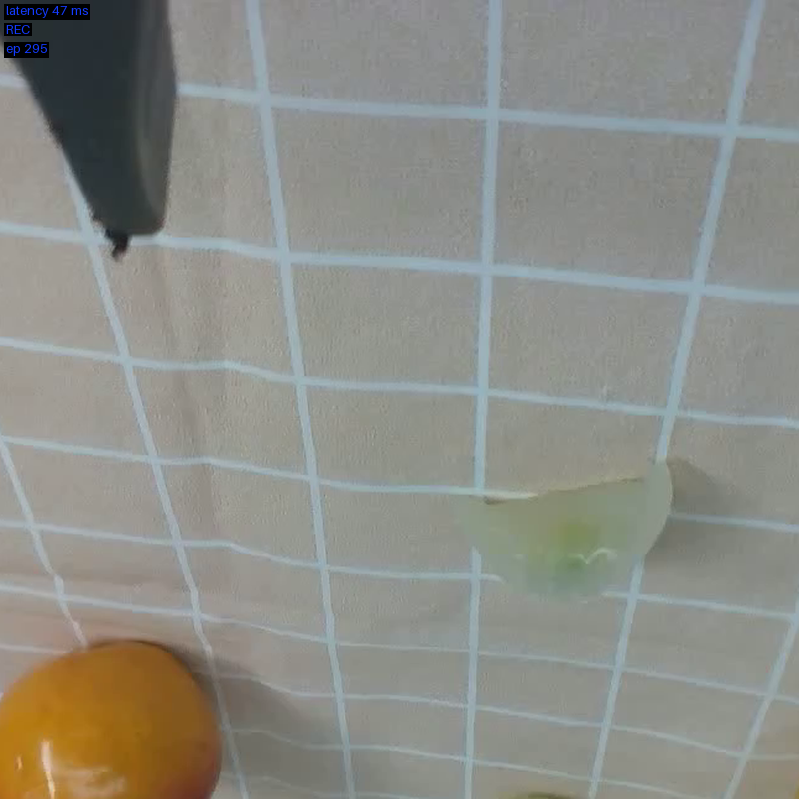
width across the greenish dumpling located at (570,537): 3.0cm
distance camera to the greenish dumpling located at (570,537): 30.8cm
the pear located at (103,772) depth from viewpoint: 37.5cm
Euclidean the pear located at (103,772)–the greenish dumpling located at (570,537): 18.4cm
